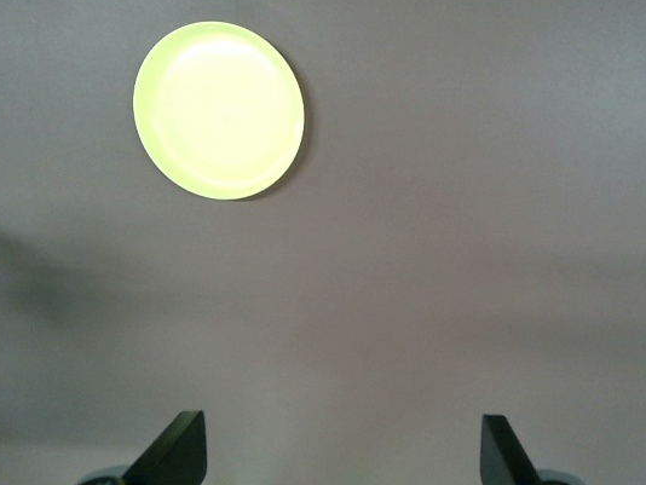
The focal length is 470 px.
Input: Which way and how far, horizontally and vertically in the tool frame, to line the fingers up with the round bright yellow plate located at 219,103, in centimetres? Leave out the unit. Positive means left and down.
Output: [16.1, -18.5]
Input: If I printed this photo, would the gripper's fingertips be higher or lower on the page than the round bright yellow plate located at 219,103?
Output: lower
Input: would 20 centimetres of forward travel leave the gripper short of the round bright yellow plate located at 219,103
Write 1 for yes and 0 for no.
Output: 1
